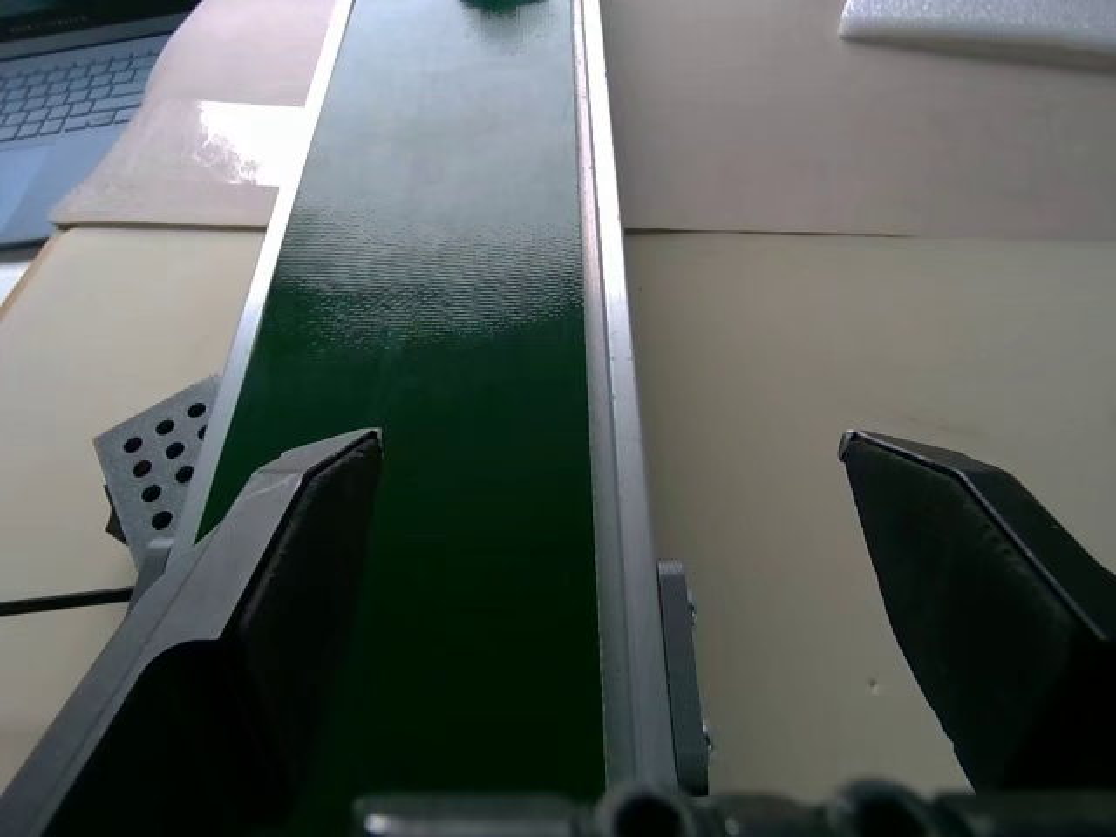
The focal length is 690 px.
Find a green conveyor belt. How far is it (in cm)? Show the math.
Position in the image: (424, 318)
Opposite edges: (233, 421), (587, 406)
Size in pixels = √((587 − 233)² + (421 − 406)²) = 354 px
Actual size ≈ 7.9 cm
Depth = focal length × actual size ÷ size in pixels = 690 × 7.9 ÷ 354 = 15.4 cm
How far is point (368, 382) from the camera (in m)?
0.155
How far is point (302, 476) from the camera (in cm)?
7.7
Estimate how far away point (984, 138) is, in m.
0.276
